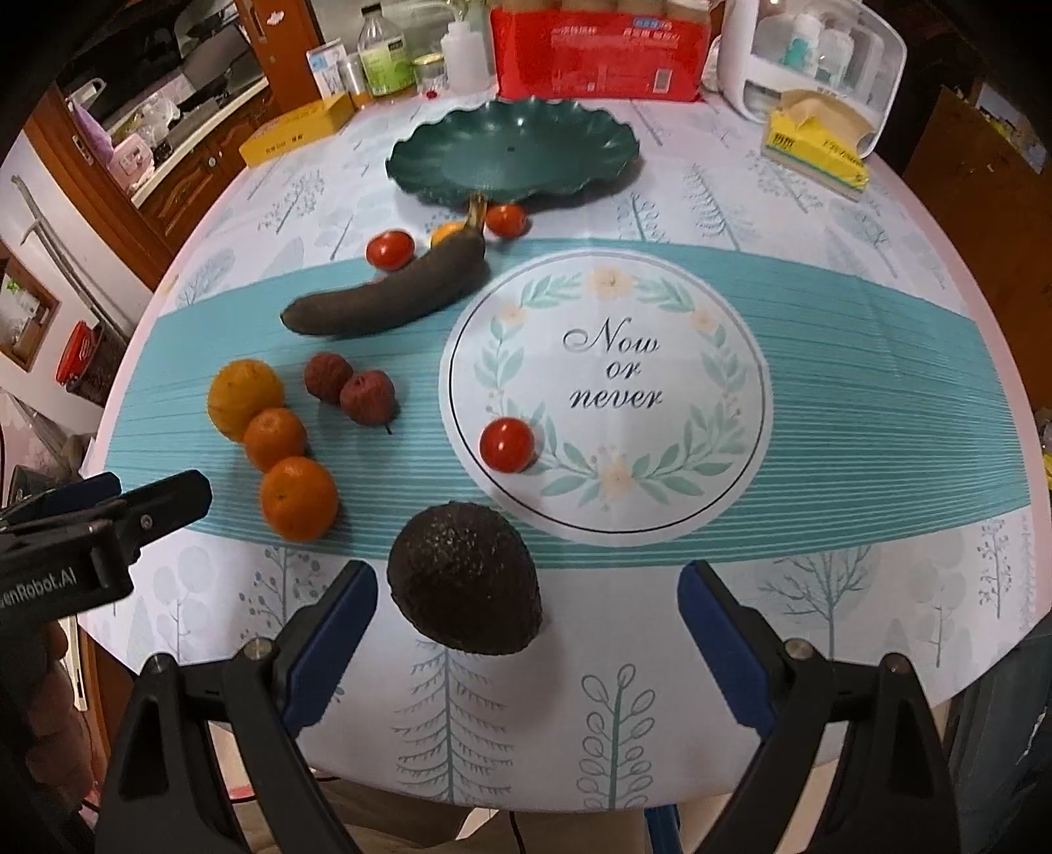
Of the small orange fruit at <297, 491> and the red tomato at <505, 446>, which object has the smaller physical size?
red tomato
Against the small orange fruit at <297, 491>, is the dark green scalloped plate at <502, 149> nearer to or farther from the camera? Reply closer or farther.
farther
Image question: is the dark green scalloped plate at <502, 149> up or down from the red tomato at <505, 446>?
up
